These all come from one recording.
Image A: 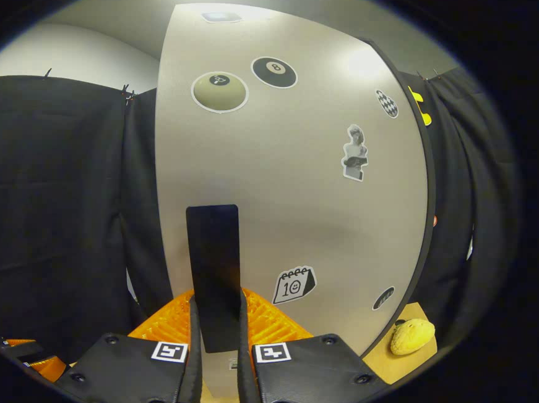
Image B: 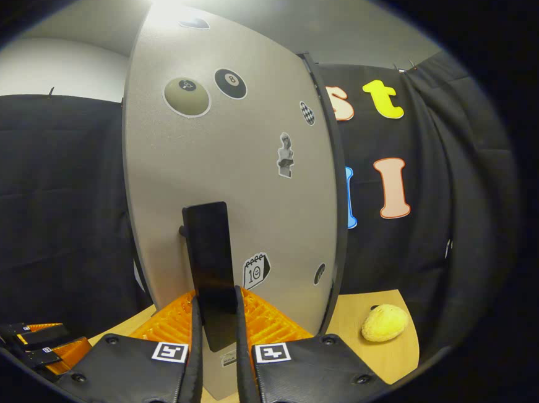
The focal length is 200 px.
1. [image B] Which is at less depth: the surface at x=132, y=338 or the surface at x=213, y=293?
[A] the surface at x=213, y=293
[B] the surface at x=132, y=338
B
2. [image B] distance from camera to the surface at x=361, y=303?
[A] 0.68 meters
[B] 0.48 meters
A
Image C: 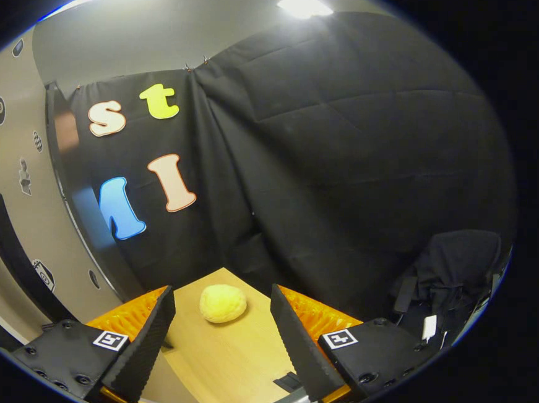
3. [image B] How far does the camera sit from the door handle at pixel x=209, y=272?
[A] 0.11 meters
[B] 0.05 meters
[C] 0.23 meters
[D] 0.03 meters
A
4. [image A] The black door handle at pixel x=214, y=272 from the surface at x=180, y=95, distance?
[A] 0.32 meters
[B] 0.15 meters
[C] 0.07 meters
B
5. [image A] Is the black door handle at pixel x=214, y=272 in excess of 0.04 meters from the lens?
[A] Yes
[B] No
A
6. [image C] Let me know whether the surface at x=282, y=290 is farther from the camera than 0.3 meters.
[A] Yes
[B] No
B
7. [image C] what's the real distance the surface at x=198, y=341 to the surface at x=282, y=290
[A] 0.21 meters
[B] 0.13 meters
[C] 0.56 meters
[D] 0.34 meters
C
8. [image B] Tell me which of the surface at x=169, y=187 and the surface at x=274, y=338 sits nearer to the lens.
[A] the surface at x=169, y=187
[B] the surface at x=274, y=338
B
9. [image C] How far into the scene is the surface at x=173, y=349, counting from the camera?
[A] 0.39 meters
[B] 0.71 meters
A
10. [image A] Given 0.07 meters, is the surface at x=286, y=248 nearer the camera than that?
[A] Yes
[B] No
B
